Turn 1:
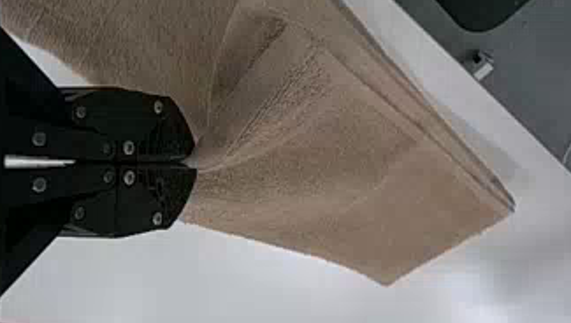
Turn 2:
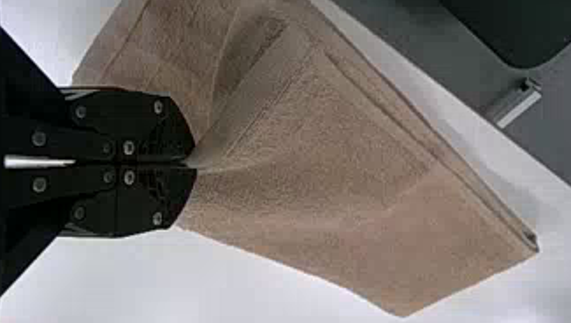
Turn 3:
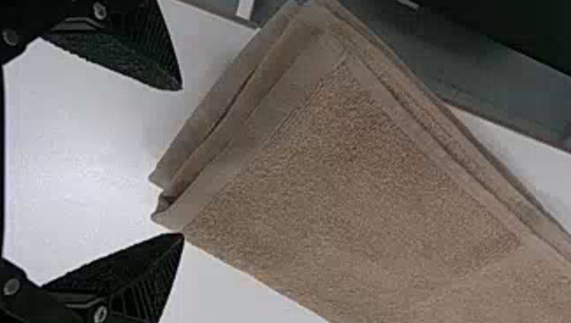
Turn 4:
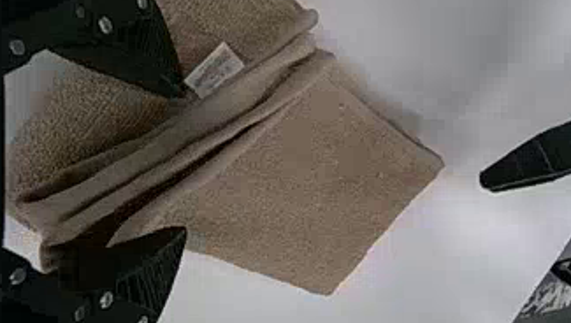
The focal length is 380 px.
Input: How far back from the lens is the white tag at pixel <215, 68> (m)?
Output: 0.243 m
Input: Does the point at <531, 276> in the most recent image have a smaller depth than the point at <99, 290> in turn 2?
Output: no
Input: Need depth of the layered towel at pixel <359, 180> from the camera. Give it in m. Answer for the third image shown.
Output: 0.243 m
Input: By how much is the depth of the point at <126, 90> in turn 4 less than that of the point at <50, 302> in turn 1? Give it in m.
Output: 0.263 m
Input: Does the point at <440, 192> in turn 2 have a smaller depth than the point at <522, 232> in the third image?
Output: no
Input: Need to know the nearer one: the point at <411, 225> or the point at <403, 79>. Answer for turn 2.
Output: the point at <403, 79>
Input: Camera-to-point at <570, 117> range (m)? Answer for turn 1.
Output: 1.251 m
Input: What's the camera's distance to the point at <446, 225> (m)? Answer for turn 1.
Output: 0.379 m
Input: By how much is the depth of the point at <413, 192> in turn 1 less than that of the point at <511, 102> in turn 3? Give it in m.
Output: 0.661 m
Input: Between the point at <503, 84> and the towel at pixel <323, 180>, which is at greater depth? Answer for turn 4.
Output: the point at <503, 84>
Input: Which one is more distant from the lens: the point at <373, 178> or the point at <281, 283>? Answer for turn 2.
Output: the point at <281, 283>
